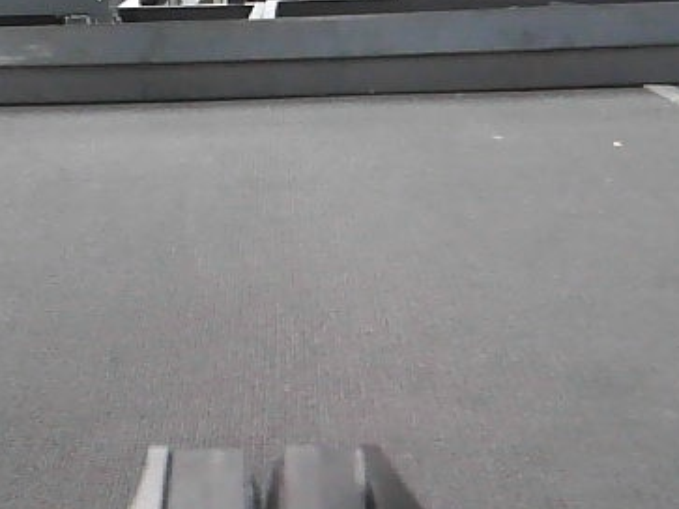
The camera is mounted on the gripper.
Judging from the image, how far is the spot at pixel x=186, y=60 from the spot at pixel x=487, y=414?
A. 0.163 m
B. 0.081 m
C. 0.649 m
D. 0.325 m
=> C.
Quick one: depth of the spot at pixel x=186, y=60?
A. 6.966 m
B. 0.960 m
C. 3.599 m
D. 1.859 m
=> B.
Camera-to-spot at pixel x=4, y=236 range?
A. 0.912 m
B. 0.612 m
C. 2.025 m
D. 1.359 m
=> B.
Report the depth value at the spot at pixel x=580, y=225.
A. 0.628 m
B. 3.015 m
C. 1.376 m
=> A.
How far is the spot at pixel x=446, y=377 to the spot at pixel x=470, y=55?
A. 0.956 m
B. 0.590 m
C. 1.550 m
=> B.
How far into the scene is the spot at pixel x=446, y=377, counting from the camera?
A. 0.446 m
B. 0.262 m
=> A.
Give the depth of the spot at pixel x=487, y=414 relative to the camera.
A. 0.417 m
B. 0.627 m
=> A.
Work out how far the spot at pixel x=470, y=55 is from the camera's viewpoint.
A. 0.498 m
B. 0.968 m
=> B.
